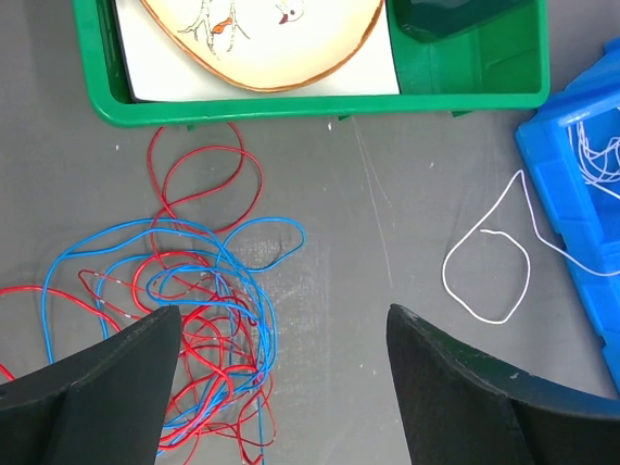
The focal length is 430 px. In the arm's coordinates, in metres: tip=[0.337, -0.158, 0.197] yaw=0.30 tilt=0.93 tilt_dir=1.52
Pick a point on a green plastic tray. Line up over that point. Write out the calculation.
Green plastic tray: pixel (493, 65)
Going straight down, the gripper lands at: (182, 282)
Gap right in the image ≈ 0.286 m
Gap up in the image ≈ 0.197 m
Image right, in the arm's axes = (cos(yaw), sin(yaw)) = (cos(0.30), sin(0.30)) = (0.955, 0.296)
Image up, in the arm's axes = (-sin(yaw), cos(yaw)) = (-0.296, 0.955)
Move = gap right × image right + gap up × image up = 0.286 × (0.955, 0.296) + 0.197 × (-0.296, 0.955) = (0.215, 0.273) m
New position = tip + move = (0.337, -0.158) + (0.215, 0.273) = (0.552, 0.115) m
Distance to move = √(0.215² + 0.273²) = 0.347 m
Lined up to begin with (within 0.02 m)? 0.347 ≥ 0.02, so no
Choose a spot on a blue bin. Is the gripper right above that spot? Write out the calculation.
Blue bin: pixel (582, 212)
Going straight down, the gripper lands at: (182, 282)
Gap right in the image ≈ 0.377 m
Gap up in the image ≈ 0.060 m
Image right, in the arm's axes = (cos(yaw), sin(yaw)) = (cos(0.30), sin(0.30)) = (0.955, 0.296)
Image up, in the arm's axes = (-sin(yaw), cos(yaw)) = (-0.296, 0.955)
Move = gap right × image right + gap up × image up = 0.377 × (0.955, 0.296) + 0.060 × (-0.296, 0.955) = (0.342, 0.169) m
New position = tip + move = (0.337, -0.158) + (0.342, 0.169) = (0.679, 0.011) m
Distance to move = √(0.342² + 0.169²) = 0.381 m
Lined up (within 0.02 m)? 0.381 ≥ 0.02, so no
